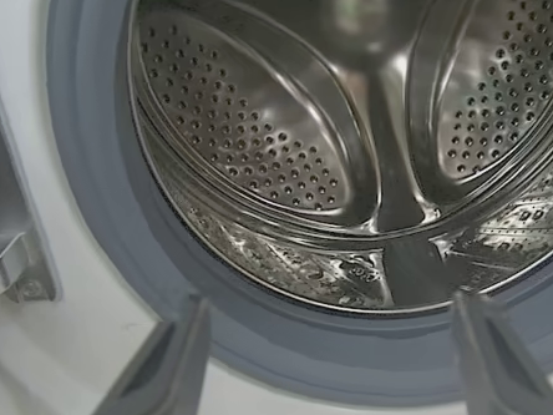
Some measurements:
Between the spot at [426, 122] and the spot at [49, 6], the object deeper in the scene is the spot at [426, 122].
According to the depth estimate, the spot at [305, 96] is 70 cm from the camera.
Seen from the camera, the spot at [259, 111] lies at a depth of 71 cm.
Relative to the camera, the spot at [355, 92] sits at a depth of 70 cm.
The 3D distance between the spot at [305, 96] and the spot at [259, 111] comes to 5 cm.
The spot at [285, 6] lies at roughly 66 cm from the camera.
